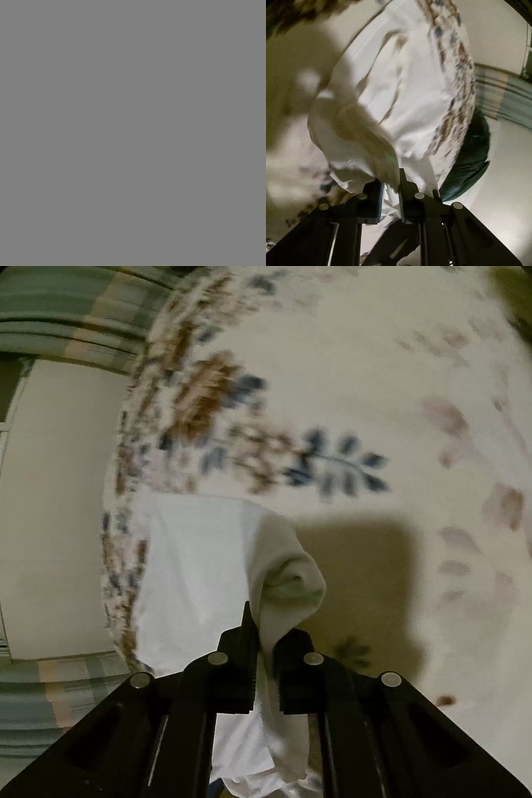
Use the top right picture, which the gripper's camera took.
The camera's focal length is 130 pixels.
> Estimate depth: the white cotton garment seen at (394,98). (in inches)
7.7in
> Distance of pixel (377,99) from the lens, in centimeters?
17.0cm
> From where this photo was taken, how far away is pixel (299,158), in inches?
4.7in
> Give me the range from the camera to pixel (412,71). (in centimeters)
21.3cm
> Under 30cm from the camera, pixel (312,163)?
Yes
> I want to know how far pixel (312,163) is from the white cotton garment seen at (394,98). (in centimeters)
15.5cm
